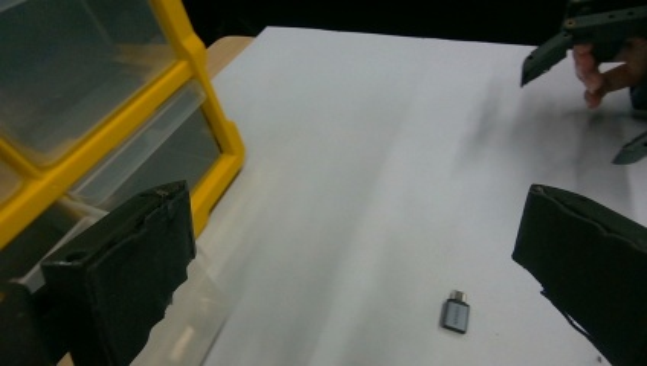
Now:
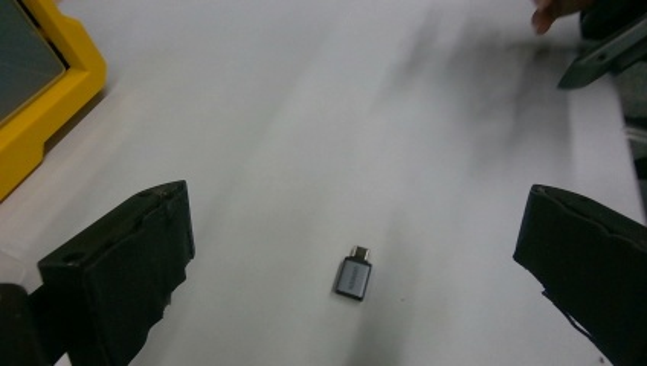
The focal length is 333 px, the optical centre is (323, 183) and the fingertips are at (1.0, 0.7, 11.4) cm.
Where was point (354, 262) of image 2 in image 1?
[455, 303]
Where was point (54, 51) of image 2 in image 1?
[216, 142]
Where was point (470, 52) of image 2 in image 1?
[531, 122]
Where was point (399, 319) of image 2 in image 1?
[495, 349]
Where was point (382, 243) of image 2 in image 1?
[475, 288]
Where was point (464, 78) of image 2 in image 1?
[527, 145]
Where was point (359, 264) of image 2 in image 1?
[459, 305]
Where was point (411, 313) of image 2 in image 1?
[505, 345]
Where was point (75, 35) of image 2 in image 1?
[231, 132]
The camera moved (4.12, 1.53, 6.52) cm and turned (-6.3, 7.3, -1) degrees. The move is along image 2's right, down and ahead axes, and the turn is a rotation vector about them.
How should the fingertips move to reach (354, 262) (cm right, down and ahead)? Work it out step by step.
In image 1: (455, 303)
Lens distortion: small
Corrected for the turn = (455, 303) rotated by (6.3, -7.3, 1) degrees = (403, 261)
Parallax in x = 403 - 354 = 49 px
Pixels from centre = 403 - 323 = 80 px
Depth = (focal length · move right - pixels from centre · move ahead) / parallax = (333 · 4.12 - 80 · 6.52) / 49 = (1371.96 - 521.6) / 49 = 850.36 / 49 = 17.4 cm
Right of the camera = (x - centre x) · depth / focal length = (354 - 323) · 17.4 / 333 = 1.6 cm
Down from the camera = (y - centre y) · depth / focal length = (262 - 183) · 17.4 / 333 = 4.1 cm
From the fingertips = (right, down, depth) - fingertips = (1.6, 4.1, 17.4) - (1.0, 0.7, 11.4) = (0.6, 3.4, 6.0) cm
Between the fingers? no
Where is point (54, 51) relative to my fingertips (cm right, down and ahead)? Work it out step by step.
In image 1: (216, 142)
Lens distortion: small
Corrected for the turn = (216, 142) rotated by (6.3, -7.3, 1) degrees = (165, 99)
Parallax in x = 165 - 54 = 111 px
Pixels from centre = 165 - 323 = -158 px
Depth = (focal length · move right - pixels from centre · move ahead) / parallax = (333 · 4.12 - (-158) · 6.52) / 111 = (1371.96 - (-1030.16)) / 111 = 2402.12 / 111 = 21.6 cm
Right of the camera ≈ -17.7 cm
Down from the camera ≈ -8.7 cm
From the fingertips = (right, down, depth) - fingertips = (-17.7, -8.7, 21.6) - (1.0, 0.7, 11.4) = (-18.7, -9.4, 10.2) cm
Between the fingers? no
